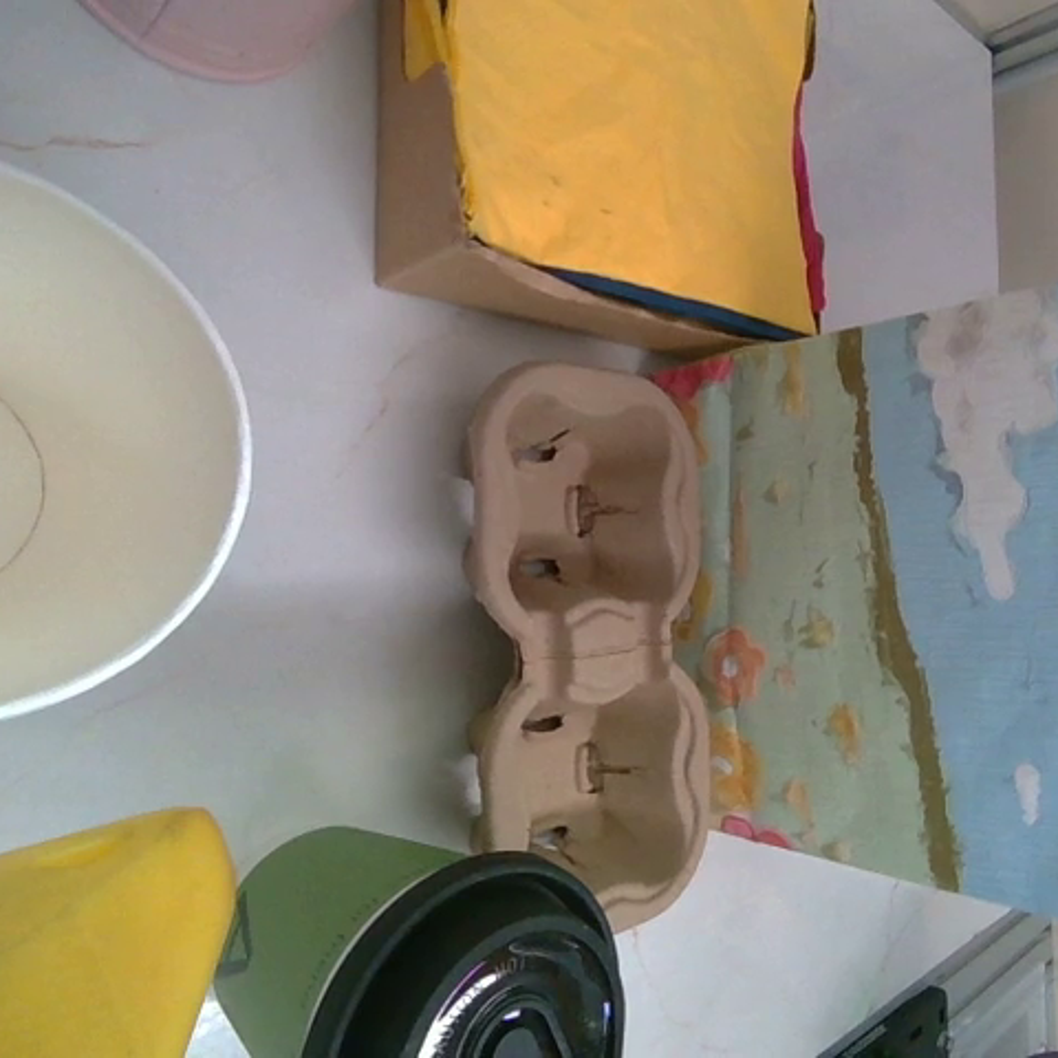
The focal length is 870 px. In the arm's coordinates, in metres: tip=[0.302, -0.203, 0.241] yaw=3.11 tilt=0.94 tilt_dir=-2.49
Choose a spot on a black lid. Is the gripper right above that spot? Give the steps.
Black lid: pixel (492, 959)
Where the gripper would land: (95, 703)
Error right in the image ≈ 0.054 m
Error up in the image ≈ -0.055 m
Image right, in the arm's axes = (cos(yaw), sin(yaw)) = (cos(3.11), sin(3.11)) = (-1.000, 0.032)
Image up, in the arm's axes = (-sin(yaw), cos(yaw)) = (-0.032, -1.000)
Move = error right × image right + error up × image up = 0.054 × (-1.000, 0.032) + (-0.055) × (-0.032, -1.000) = (-0.052, 0.057) m
New position = tip + move = (0.302, -0.203) + (-0.052, 0.057) = (0.250, -0.146) m
Length of the move = √((-0.052)² + 0.057²) = 0.077 m
Lined up (within 0.02 m)? 0.077 ≥ 0.02, so no
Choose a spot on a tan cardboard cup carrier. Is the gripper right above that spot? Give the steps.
Tan cardboard cup carrier: pixel (585, 552)
Where the gripper would land: (95, 703)
Error right in the image ≈ 0.177 m
Error up in the image ≈ 0.050 m
Image right, in the arm's axes = (cos(yaw), sin(yaw)) = (cos(3.11), sin(3.11)) = (-1.000, 0.032)
Image up, in the arm's axes = (-sin(yaw), cos(yaw)) = (-0.032, -1.000)
Move = error right × image right + error up × image up = 0.177 × (-1.000, 0.032) + 0.050 × (-0.032, -1.000) = (-0.179, -0.044) m
New position = tip + move = (0.302, -0.203) + (-0.179, -0.044) = (0.123, -0.247) m
Length of the move = √((-0.179)² + (-0.044)²) = 0.184 m
Lined up (within 0.02 m)? 0.184 ≥ 0.02, so no
